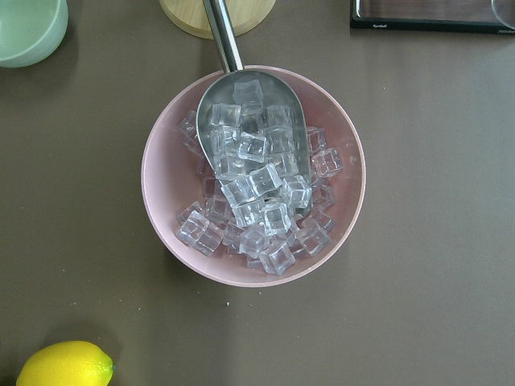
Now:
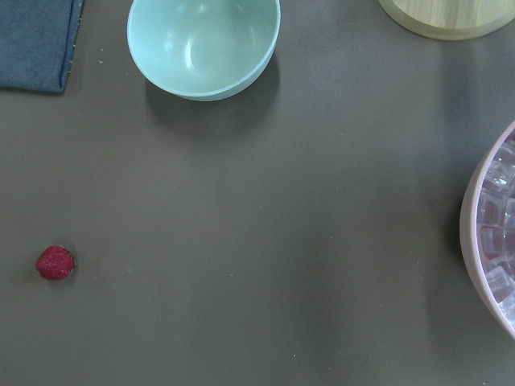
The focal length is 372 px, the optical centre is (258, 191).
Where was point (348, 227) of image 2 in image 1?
[116, 172]
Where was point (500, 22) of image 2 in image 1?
[243, 29]
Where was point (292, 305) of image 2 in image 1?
[66, 229]
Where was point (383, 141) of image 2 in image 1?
[150, 110]
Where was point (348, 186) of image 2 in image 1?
[120, 141]
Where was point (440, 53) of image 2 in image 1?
[200, 47]
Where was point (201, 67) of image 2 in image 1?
[16, 40]
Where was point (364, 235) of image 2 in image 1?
[126, 178]
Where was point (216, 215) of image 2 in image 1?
[16, 158]
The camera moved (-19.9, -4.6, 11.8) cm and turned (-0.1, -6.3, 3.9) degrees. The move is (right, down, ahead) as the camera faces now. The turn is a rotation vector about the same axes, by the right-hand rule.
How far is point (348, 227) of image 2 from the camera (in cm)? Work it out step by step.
Same point in image 1: (116, 172)
Lens distortion: small
Without the rotation = (116, 172) rotated by (0.1, 6.3, -3.9) degrees = (160, 180)
Parallax in x = 160 − 348 = -188 px
Pixels from centre = 160 − 258 = -98 px
Depth = (focal length × move right − pixels from centre × move ahead) ÷ parallax = (372 × (-19.9) − (-98) × 11.8) ÷ (-188) = (-7402.8 − (-1156.4)) ÷ (-188) = -6246.4 ÷ (-188) = 33.2 cm
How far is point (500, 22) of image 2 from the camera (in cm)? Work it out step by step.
Same point in image 1: (243, 29)
Lens distortion: small
Without the rotation = (243, 29) rotated by (0.1, 6.3, -3.9) degrees = (273, 28)
Parallax in x = 273 − 500 = -227 px
Pixels from centre = 273 − 258 = 15 px
Depth = (focal length × move right − pixels from centre × move ahead) ÷ parallax = (372 × (-19.9) − 15 × 11.8) ÷ (-227) = (-7402.8 − 177) ÷ (-227) = -7579.8 ÷ (-227) = 33.4 cm
